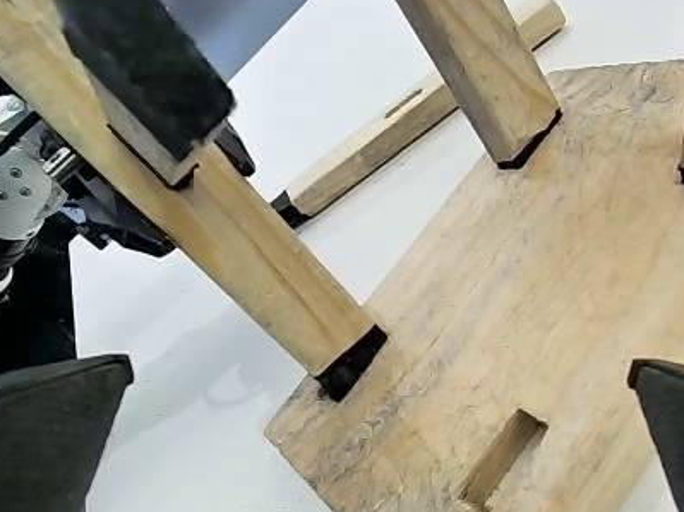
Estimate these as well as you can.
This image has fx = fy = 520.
I want to know how far point x=614, y=326 is from the camera. Measure in cm. No need to be exact.
about 16 cm
Depth order question: does point x=175, y=499 come after point x=432, y=492 going away from the camera? Yes or no?
yes
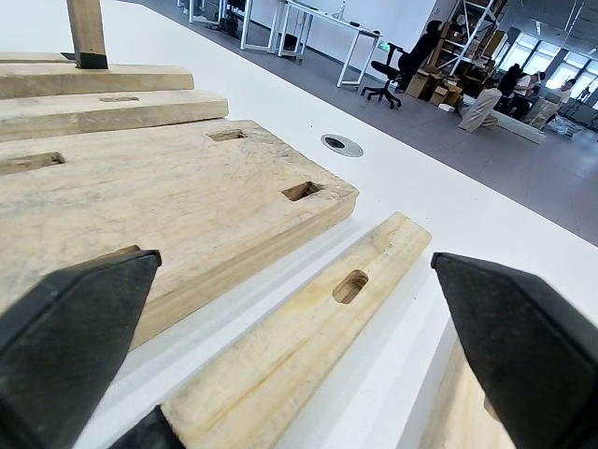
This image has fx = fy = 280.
I want to know how far point x=115, y=281 is from the camera. Measure in cm. No need to be exact.
about 7 cm
Depth order question: does point x=201, y=329 come after point x=86, y=374 going away from the camera? Yes or no?
yes
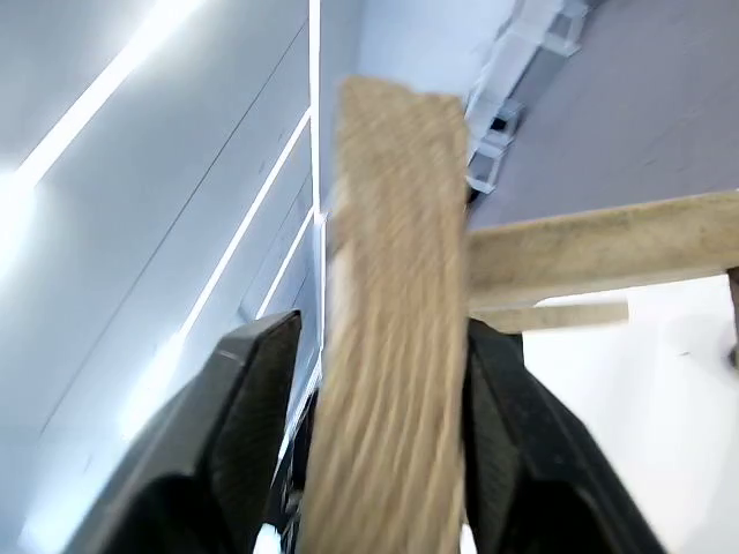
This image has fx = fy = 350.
I want to know how far point x=531, y=253 is from the camera. Measure in cm. No need to be exact.
about 11 cm
Depth order question: does point x=732, y=242 come after point x=255, y=487 going away from the camera? Yes or no?
yes
